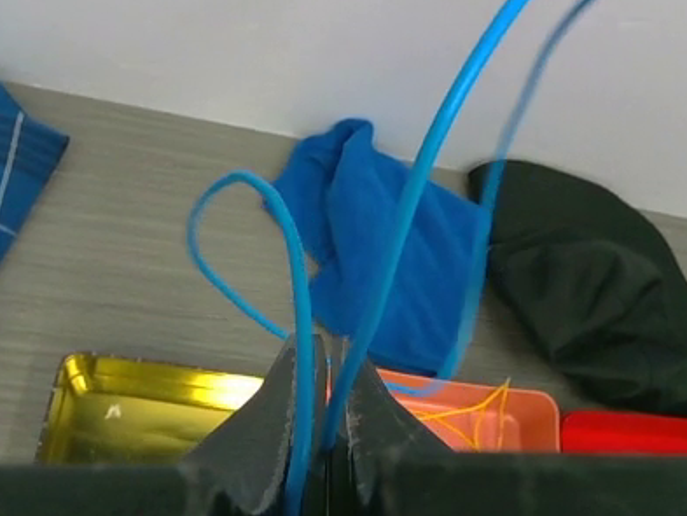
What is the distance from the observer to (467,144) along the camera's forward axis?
62.3 cm

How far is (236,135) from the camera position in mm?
612

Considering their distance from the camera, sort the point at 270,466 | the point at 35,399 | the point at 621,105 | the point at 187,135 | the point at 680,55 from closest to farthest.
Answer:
the point at 270,466
the point at 35,399
the point at 680,55
the point at 621,105
the point at 187,135

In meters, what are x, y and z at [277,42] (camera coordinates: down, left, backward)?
(-0.163, 0.051, -0.522)

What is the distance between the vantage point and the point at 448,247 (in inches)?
22.48

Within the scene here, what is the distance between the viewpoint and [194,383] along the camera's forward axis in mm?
480

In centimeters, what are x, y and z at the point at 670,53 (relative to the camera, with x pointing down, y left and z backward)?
(-15.1, -24.2, -50.8)

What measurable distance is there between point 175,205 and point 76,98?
5.14 inches

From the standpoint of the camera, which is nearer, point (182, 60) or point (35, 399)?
point (35, 399)

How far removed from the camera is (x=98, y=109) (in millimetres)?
588

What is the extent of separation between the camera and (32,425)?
469 millimetres

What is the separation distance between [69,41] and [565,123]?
0.410 metres

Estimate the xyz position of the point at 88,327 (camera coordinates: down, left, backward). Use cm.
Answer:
(5.2, 19.0, -50.7)

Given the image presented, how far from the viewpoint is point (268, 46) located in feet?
1.727

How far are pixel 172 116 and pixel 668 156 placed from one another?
0.445 meters

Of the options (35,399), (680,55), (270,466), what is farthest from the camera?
(680,55)

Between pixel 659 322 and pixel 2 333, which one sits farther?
pixel 659 322

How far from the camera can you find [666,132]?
23.18 inches

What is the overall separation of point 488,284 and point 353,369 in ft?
1.670

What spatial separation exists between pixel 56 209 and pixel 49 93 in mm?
112

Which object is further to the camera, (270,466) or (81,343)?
(81,343)

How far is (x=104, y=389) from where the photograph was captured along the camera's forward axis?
485mm

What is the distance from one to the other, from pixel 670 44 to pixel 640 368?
24.3 centimetres
